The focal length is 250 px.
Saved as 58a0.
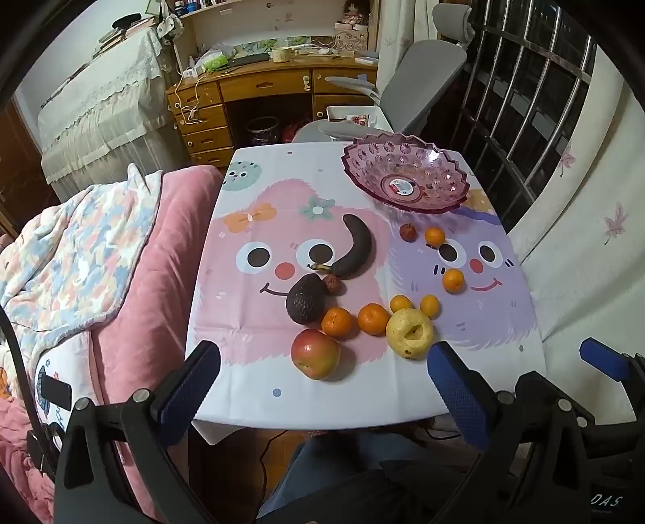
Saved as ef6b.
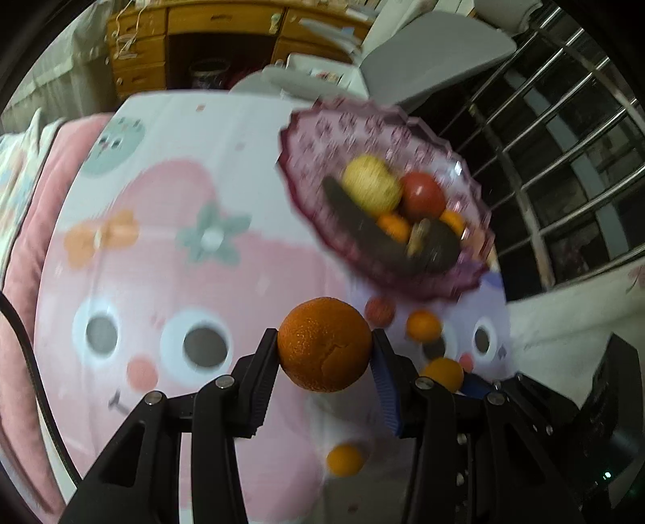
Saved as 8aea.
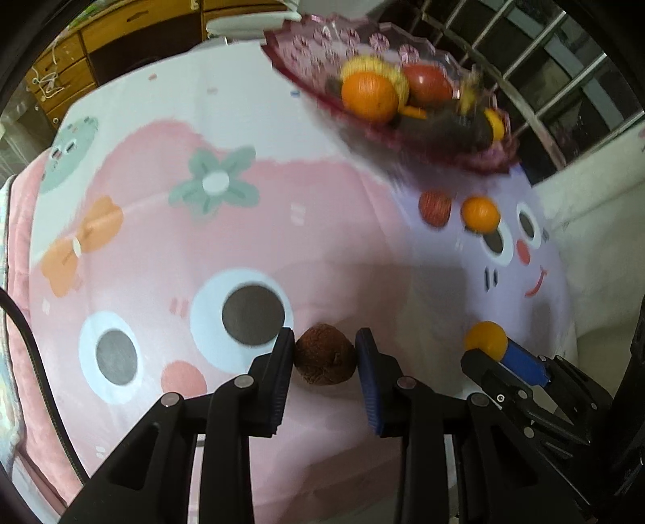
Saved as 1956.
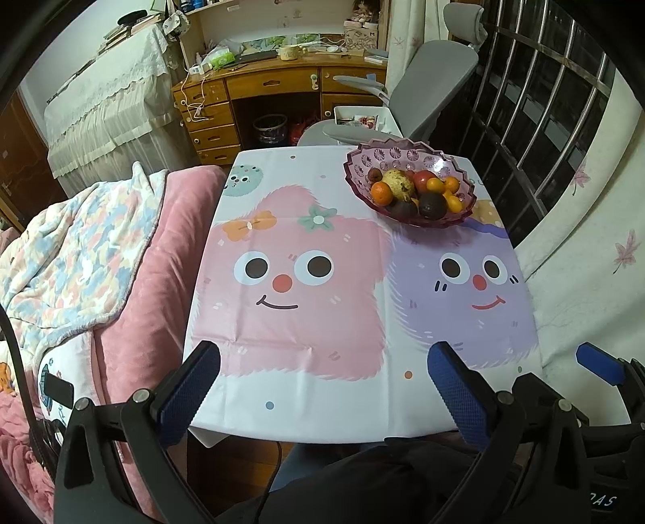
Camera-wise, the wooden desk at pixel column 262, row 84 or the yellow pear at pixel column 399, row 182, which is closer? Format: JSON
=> {"result": "yellow pear"}
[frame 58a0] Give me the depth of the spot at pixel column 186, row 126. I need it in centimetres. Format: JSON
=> {"result_cm": 114.2}
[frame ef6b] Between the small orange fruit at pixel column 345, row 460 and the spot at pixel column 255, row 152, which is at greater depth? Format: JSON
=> {"result": "spot at pixel column 255, row 152"}
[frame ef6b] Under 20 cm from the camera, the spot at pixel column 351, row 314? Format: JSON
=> {"result": true}
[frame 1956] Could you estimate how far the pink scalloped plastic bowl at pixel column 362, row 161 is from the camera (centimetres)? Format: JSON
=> {"result_cm": 49.6}
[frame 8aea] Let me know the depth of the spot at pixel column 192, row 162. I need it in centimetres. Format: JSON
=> {"result_cm": 17.0}
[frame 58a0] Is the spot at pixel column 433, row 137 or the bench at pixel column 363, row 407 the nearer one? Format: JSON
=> {"result": "bench at pixel column 363, row 407"}
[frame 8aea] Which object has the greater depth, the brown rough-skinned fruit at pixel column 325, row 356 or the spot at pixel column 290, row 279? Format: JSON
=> {"result": "spot at pixel column 290, row 279"}
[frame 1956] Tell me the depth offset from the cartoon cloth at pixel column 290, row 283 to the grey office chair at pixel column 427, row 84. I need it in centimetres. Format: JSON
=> {"result_cm": 16.3}
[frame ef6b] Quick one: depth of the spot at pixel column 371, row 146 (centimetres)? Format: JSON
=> {"result_cm": 30.7}
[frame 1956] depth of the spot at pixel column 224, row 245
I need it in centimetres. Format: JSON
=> {"result_cm": 46.3}
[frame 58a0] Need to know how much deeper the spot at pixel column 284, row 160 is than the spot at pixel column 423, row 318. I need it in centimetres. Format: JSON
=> {"result_cm": 26.0}
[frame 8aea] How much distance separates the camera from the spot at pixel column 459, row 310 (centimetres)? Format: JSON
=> {"result_cm": 18.9}
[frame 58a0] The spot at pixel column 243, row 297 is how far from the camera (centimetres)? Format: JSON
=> {"result_cm": 40.3}
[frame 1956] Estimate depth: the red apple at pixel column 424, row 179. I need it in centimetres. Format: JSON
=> {"result_cm": 44.9}
